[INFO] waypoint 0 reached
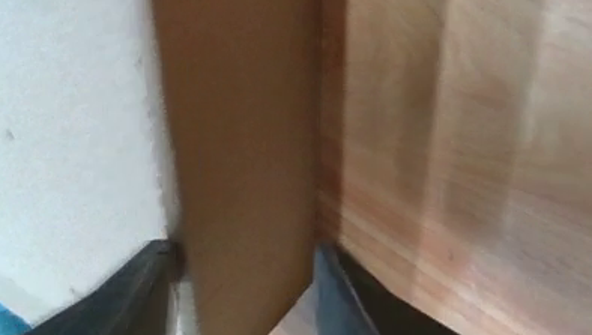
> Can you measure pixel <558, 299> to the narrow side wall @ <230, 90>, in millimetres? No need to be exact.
85 mm
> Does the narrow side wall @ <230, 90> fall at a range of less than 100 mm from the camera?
no
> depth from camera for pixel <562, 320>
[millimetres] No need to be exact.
139 mm
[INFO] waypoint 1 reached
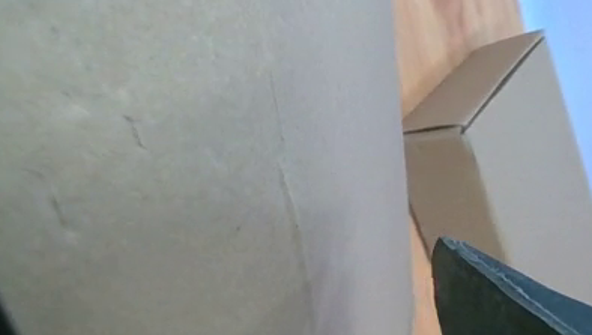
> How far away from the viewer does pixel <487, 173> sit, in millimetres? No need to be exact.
465 mm
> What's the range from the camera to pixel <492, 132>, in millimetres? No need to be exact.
476 mm
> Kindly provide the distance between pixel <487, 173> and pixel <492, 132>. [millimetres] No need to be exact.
32 mm
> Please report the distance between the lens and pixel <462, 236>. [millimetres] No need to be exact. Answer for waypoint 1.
489 mm
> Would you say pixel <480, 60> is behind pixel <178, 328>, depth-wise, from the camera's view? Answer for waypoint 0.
no
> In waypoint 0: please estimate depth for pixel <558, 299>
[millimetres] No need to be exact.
138 mm
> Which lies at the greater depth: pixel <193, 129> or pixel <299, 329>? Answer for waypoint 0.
pixel <299, 329>
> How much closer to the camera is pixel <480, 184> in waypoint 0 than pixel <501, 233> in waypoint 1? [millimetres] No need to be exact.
329 mm
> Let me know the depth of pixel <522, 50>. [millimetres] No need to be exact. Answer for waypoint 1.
542 mm
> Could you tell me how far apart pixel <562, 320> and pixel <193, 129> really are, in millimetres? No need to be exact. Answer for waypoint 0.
90 mm
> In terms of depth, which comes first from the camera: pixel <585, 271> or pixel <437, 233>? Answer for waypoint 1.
pixel <437, 233>
